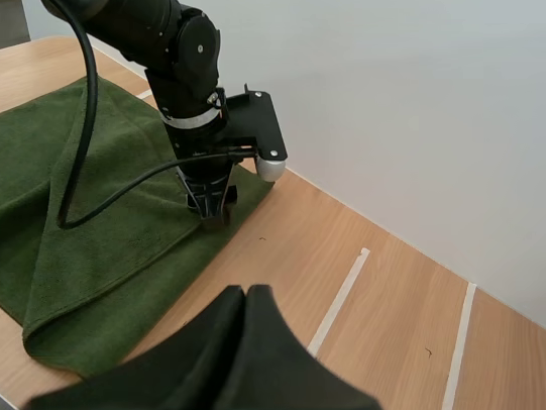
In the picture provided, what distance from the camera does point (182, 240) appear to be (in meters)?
0.496

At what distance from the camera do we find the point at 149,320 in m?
0.420

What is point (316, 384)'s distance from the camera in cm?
6.3

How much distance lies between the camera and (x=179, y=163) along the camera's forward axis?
1.340 ft

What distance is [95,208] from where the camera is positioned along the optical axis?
487mm

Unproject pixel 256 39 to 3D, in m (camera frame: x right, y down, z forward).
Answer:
(-0.022, -0.229, 0.537)

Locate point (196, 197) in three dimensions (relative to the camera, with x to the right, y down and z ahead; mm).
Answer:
(-82, -8, 428)

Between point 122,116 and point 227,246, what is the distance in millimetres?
278

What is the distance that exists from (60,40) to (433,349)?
2.576 feet

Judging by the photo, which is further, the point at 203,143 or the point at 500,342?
the point at 500,342

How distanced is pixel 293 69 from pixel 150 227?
28.3 cm

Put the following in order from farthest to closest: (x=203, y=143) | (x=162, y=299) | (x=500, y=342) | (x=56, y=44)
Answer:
(x=56, y=44) → (x=500, y=342) → (x=162, y=299) → (x=203, y=143)

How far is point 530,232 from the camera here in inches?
19.12

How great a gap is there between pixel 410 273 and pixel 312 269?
15.2cm

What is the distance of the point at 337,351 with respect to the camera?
0.451 meters

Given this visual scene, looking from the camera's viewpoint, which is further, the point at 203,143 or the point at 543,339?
the point at 543,339

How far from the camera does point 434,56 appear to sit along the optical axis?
43.0 cm
